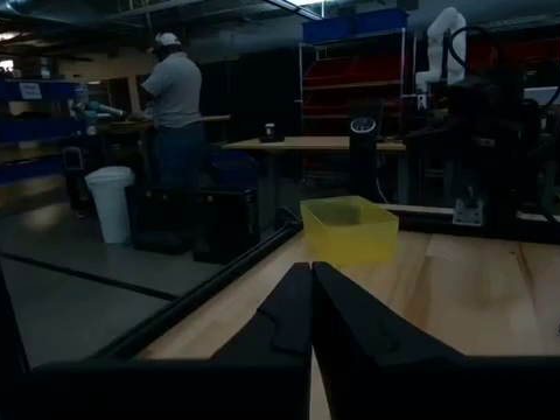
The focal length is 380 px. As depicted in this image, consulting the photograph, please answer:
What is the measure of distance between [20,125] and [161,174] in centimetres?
260.9

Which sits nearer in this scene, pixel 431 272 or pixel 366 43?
pixel 431 272

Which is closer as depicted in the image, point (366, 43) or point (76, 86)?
point (366, 43)

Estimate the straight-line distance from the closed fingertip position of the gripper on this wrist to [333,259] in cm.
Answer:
50.2

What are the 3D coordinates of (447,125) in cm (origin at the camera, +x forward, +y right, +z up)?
(56.0, 24.8, 12.5)

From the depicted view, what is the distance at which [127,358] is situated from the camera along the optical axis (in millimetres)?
399

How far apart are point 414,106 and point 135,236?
2.516 m

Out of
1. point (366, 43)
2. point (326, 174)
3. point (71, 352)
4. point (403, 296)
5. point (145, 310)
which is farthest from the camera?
point (326, 174)

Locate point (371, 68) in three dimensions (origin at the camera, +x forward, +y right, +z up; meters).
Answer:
(3.895, 0.944, 1.460)

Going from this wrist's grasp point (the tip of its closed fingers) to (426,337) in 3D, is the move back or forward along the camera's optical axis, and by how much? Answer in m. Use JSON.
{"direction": "back", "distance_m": 0.046}

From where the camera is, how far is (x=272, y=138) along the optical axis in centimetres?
361.9

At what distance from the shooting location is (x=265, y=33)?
15.976 ft

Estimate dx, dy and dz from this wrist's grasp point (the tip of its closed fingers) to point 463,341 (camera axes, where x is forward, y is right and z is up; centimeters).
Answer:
(28.9, 18.6, -12.0)

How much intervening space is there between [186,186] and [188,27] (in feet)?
10.567

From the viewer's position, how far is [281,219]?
2.668 feet

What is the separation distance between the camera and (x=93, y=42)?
4.939 meters

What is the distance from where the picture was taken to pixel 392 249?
61.1cm

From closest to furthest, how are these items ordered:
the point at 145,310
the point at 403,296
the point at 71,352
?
the point at 403,296 → the point at 71,352 → the point at 145,310

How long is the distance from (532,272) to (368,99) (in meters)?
3.500

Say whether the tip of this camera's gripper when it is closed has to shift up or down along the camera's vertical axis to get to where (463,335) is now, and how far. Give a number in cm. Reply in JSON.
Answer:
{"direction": "down", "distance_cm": 11.7}

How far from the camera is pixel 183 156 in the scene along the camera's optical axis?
109.27 inches

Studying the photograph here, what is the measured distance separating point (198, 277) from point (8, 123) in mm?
3265

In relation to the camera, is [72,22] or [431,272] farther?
[72,22]

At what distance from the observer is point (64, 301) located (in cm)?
236.5

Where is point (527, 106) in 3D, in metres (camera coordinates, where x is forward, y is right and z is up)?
(0.592, 0.390, 0.162)

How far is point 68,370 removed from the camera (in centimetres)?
3.4

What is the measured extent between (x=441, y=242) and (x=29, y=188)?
5.334 metres
